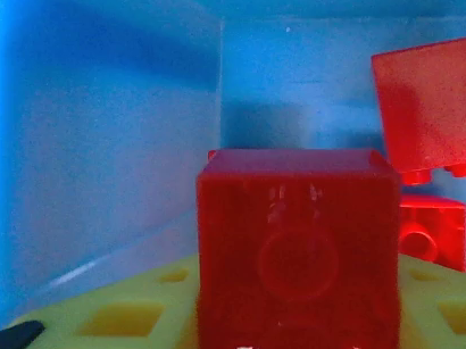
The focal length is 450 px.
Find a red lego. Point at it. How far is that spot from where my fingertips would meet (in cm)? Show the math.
Where the fingertips would meet: pixel (297, 274), depth: about 9.3 cm
Red lego: pixel (300, 224), depth: about 6.7 cm
Ahead = object depth - fingertip depth = 6.7 - 9.3 = -2.6 cm
Right of the fingertips: about 0.0 cm
Down from the fingertips: about -1.7 cm
Straight-line distance = sqrt(ahead^2 + right^2 + down^2) = sqrt((-2.6)^2 + 0.0^2 + (-1.7)^2) = 3.1 cm
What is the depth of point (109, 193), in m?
0.110
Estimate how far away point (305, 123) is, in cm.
17.7
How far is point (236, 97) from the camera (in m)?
0.180
